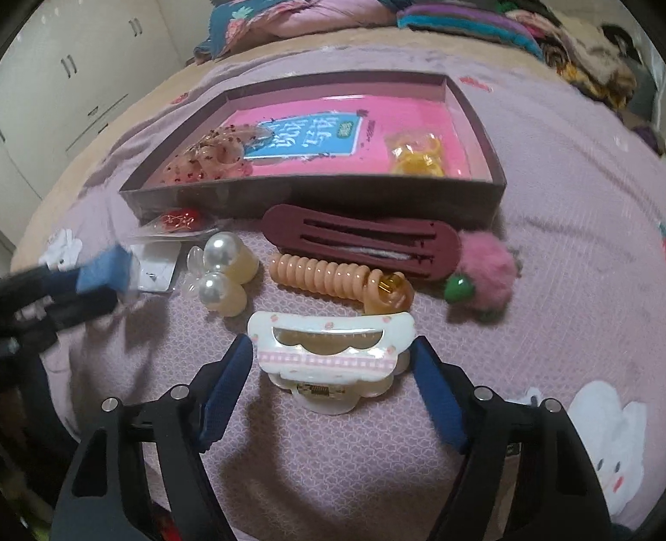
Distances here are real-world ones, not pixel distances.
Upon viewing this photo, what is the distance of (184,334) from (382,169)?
0.18 meters

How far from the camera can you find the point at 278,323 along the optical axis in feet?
0.39

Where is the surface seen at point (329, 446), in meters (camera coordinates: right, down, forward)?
(-0.001, 0.080, 0.101)

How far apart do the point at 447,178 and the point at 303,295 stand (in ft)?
0.33

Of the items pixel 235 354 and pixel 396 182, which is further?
pixel 396 182

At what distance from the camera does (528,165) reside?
0.17 metres

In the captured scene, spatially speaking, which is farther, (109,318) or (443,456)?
(109,318)

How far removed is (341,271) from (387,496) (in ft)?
0.37

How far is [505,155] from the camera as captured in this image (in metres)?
0.18

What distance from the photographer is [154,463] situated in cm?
9.8

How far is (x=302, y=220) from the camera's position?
0.15 meters

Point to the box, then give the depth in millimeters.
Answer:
(316, 196), 146 millimeters

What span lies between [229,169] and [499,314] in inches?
8.57

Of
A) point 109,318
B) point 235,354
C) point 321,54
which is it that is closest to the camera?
point 235,354

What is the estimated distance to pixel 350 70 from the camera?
0.26 m

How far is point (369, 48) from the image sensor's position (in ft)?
1.40

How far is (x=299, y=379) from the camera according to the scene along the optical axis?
4.03 inches

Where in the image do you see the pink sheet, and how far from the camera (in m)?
(373, 157), 0.197 m

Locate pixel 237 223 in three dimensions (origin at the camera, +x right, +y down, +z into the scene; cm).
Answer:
(-6.8, -3.3, 17.7)
